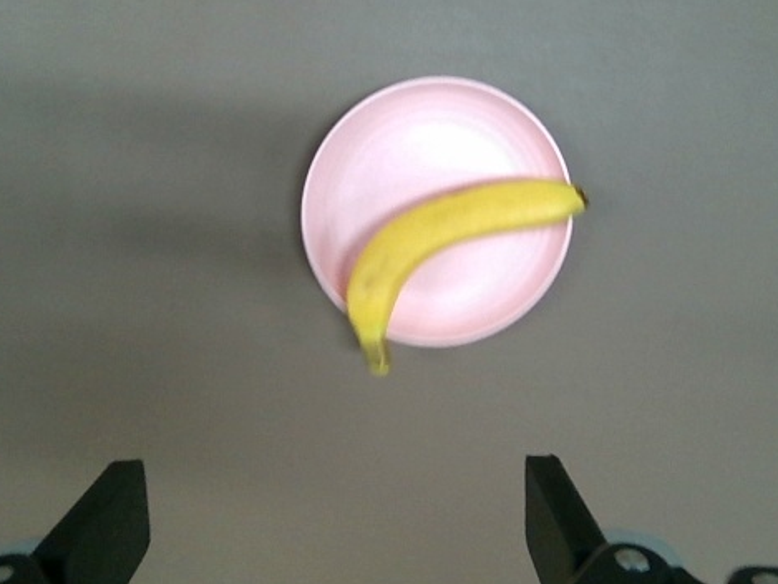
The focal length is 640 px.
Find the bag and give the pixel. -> Not visible
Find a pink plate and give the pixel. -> 425,146
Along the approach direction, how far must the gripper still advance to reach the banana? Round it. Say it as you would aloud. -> Twenty-eight centimetres
